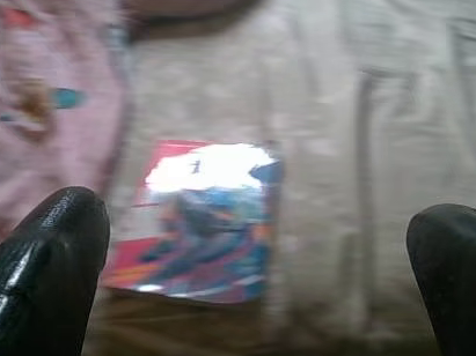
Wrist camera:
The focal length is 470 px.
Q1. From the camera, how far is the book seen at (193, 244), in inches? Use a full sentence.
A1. The distance from the camera to the book seen at (193, 244) is 17.6in.

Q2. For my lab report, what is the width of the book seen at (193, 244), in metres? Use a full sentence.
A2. The physical width of the book seen at (193, 244) comes out to 0.148m.

